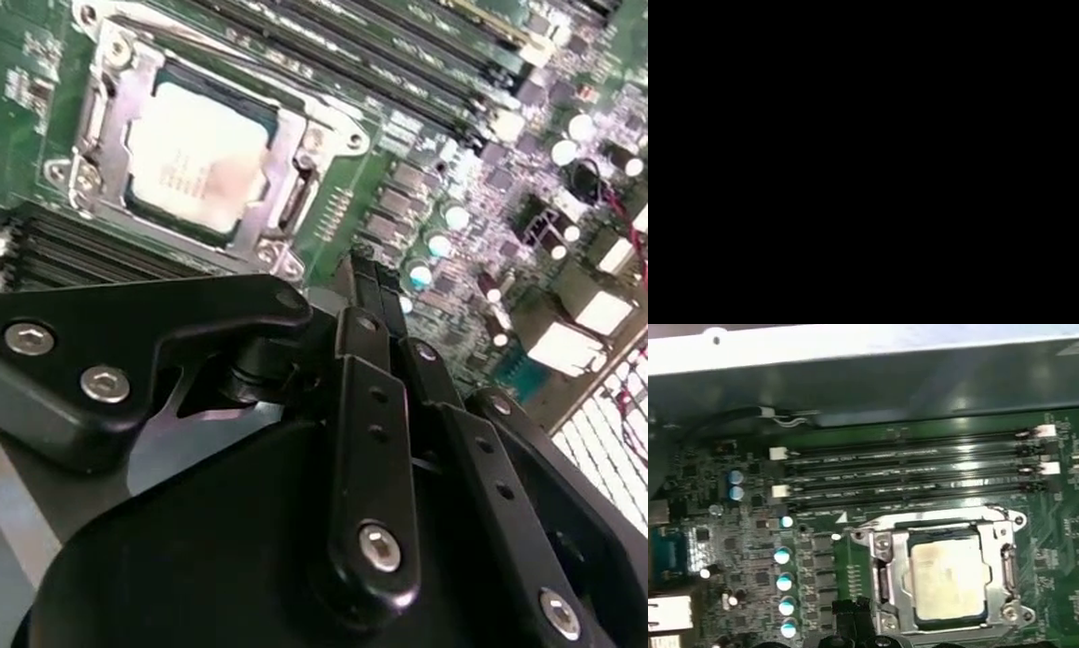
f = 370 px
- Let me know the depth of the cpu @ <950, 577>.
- 0.214 m
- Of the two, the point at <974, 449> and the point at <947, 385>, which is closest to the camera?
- The point at <947, 385>
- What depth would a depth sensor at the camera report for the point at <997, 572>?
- 0.218 m
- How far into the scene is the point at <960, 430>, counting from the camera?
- 0.221 m
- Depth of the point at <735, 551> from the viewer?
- 0.210 m
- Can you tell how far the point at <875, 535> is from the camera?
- 0.213 m
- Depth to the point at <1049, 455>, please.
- 0.212 m
